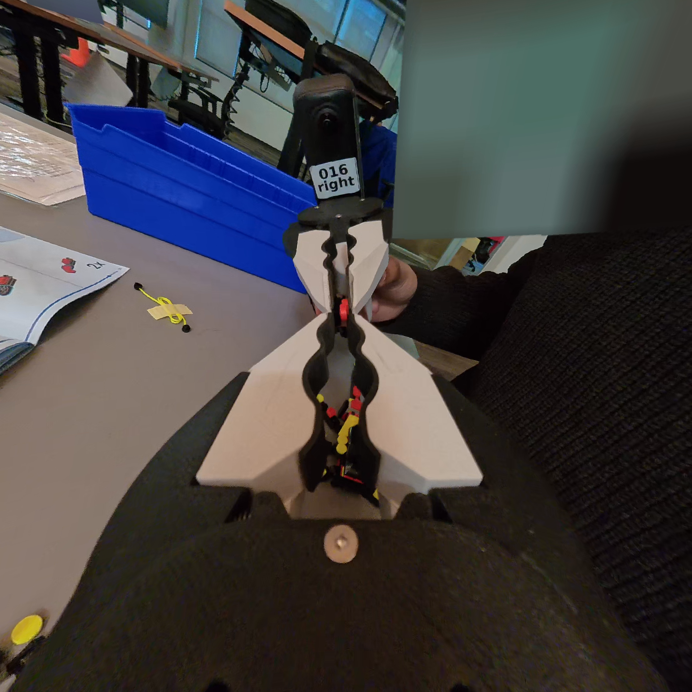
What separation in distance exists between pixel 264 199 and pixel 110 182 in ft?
0.534

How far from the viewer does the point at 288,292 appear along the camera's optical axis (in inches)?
15.83

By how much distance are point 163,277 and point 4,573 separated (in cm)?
25.7

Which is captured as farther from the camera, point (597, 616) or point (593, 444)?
point (593, 444)

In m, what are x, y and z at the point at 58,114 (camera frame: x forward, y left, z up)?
(2.204, 2.183, 1.761)

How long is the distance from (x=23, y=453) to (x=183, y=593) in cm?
17.8

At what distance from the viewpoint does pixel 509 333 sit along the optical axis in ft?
0.811

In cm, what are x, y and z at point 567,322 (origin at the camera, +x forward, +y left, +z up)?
(19.7, -15.0, 1.6)

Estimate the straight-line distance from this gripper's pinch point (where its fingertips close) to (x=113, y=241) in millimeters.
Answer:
317

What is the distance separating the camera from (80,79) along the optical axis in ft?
7.005

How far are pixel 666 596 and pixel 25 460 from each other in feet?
0.972

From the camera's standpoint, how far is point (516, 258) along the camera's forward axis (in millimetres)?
2745

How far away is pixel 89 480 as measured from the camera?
0.153m

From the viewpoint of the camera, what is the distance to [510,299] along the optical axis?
33.9cm

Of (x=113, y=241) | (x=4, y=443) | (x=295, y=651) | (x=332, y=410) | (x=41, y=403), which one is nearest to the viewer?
(x=295, y=651)

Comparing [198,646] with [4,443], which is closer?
[198,646]

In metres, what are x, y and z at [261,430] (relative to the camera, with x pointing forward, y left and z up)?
(0.075, 0.022, -0.022)

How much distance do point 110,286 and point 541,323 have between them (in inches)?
14.41

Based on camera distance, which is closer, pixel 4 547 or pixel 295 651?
pixel 295 651

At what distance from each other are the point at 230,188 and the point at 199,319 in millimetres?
152

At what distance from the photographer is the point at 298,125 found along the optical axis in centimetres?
21.3

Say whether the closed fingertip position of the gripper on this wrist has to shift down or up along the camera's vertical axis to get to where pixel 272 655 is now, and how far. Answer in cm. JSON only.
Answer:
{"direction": "down", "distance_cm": 5.6}

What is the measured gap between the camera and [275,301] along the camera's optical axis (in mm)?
369

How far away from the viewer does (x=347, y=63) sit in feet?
3.934

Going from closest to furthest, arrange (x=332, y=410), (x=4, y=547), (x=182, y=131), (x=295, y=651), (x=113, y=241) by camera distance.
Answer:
1. (x=295, y=651)
2. (x=4, y=547)
3. (x=332, y=410)
4. (x=113, y=241)
5. (x=182, y=131)

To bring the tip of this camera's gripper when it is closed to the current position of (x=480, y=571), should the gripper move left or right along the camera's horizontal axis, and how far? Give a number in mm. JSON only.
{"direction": "right", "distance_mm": 22}

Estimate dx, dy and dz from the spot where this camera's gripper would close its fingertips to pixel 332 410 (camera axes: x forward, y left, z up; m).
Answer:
(0.099, 0.012, -0.070)
